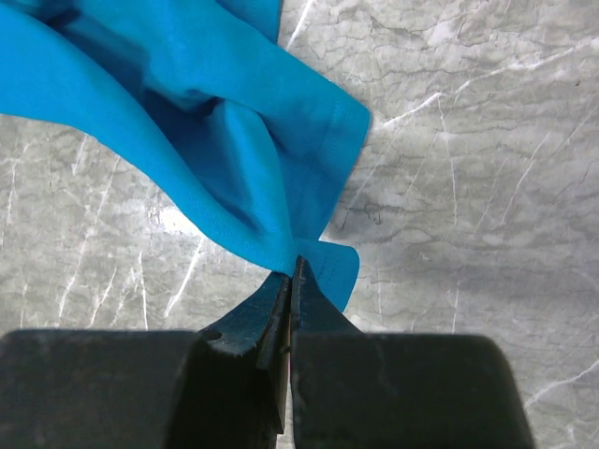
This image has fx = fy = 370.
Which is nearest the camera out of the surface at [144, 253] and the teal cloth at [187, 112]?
teal cloth at [187, 112]
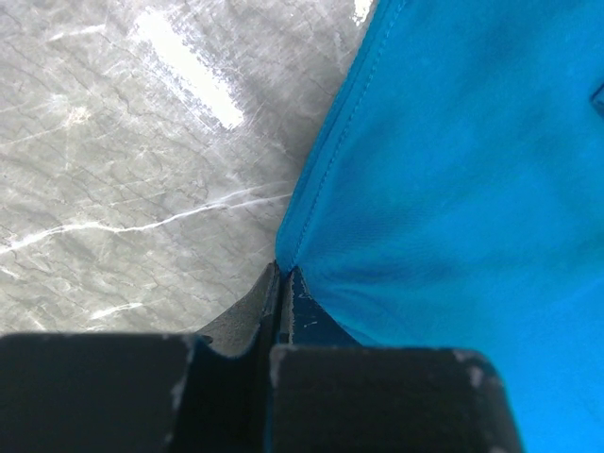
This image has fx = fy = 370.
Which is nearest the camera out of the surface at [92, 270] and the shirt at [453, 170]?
shirt at [453, 170]
